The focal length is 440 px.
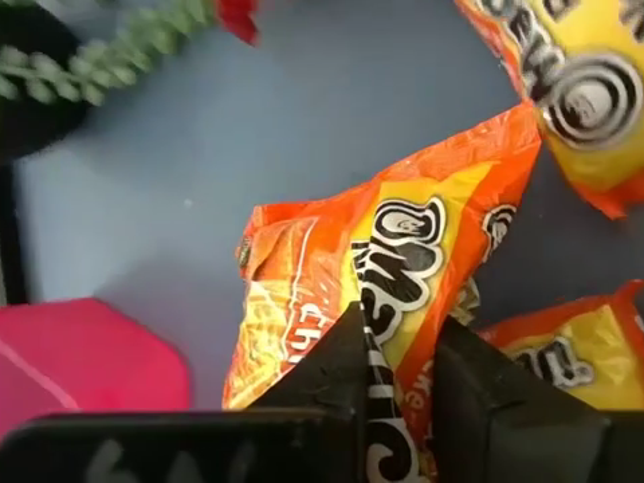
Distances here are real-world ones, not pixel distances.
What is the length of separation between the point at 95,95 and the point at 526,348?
22.8 centimetres

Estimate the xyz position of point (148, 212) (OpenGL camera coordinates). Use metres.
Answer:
(-0.098, 0.016, -0.253)

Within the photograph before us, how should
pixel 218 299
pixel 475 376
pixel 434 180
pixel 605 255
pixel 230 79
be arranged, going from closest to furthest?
pixel 475 376
pixel 434 180
pixel 605 255
pixel 230 79
pixel 218 299

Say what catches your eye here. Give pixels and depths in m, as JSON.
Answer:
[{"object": "orange packet", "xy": [370, 290], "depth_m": 0.097}]

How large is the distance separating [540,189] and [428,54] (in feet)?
0.200

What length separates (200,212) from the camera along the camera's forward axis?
230 mm

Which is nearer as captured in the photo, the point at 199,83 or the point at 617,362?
the point at 617,362

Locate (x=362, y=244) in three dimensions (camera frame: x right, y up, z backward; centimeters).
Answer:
(1.0, -0.1, -10.4)

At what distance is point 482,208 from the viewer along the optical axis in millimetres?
100

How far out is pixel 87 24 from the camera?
0.249 metres

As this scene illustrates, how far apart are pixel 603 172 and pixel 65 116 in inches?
10.22

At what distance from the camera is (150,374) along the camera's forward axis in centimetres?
23.9

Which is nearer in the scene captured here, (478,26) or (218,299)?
(478,26)

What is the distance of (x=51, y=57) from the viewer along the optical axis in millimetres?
226

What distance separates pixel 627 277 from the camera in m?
0.128

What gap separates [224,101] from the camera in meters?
0.207

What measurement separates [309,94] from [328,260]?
0.290ft

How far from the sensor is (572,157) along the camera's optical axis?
0.108 m
